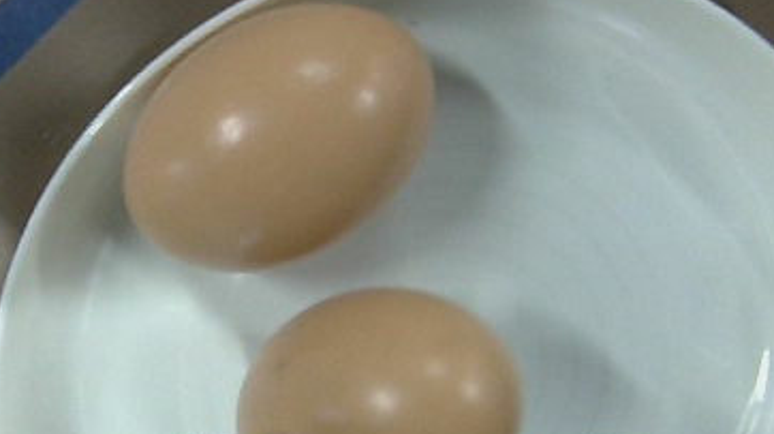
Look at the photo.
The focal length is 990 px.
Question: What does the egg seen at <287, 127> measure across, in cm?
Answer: 4.0 cm, roughly.

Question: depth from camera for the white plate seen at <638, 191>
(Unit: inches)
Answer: Somewhere near 8.1 in.

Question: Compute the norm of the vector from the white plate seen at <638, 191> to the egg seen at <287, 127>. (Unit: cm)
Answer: My estimate is 8.5 cm.

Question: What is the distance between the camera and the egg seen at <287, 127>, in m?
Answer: Roughly 0.160 m.

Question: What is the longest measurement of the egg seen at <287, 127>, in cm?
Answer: Around 5.8 cm long.

